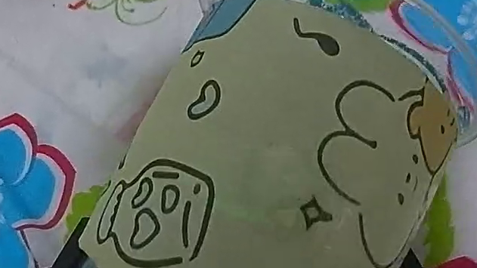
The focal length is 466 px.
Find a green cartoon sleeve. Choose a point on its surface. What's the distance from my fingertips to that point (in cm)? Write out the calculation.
Where the fingertips would meet: pixel (240, 235), depth ≈ 12.9 cm
Green cartoon sleeve: pixel (286, 175), depth ≈ 7.0 cm
Forward = object depth - fingertip depth = 7.0 - 12.9 = -5.9 cm
Right of the fingertips ≈ 0.7 cm
Down from the fingertips ≈ -2.6 cm
Distance = √(forward² + right² + down²) = √((-5.9)² + 0.7² + (-2.6)²) = 6.5 cm
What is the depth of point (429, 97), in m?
0.081
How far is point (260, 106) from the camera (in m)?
0.075
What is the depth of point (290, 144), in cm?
7.2
